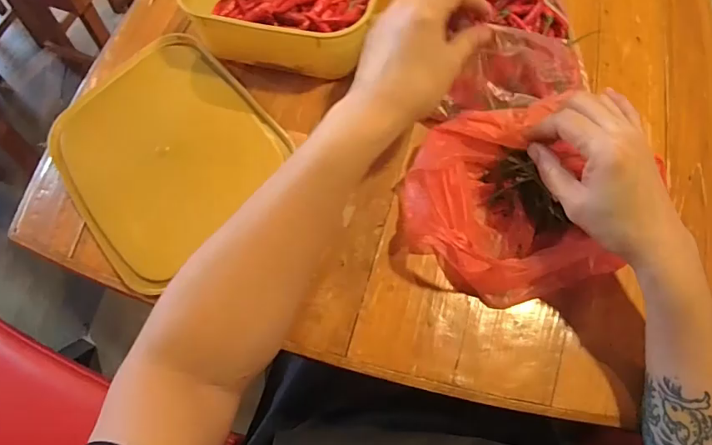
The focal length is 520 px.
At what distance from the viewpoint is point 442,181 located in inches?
14.11

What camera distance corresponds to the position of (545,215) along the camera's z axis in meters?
0.369

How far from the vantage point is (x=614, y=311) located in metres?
0.348

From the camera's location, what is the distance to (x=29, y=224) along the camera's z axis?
37.4 cm

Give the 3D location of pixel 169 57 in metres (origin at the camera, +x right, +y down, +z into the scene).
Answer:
(-0.165, -0.141, 0.413)

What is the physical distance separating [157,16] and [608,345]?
0.483 m

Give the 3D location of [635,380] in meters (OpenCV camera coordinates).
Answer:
(0.204, 0.121, 0.330)

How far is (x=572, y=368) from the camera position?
33.5 cm

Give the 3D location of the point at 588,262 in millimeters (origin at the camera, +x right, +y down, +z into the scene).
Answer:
(167, 31, 344)

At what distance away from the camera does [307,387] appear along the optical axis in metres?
0.587

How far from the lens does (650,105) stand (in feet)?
1.339

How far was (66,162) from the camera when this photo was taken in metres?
0.381

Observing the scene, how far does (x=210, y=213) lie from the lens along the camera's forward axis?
367 millimetres
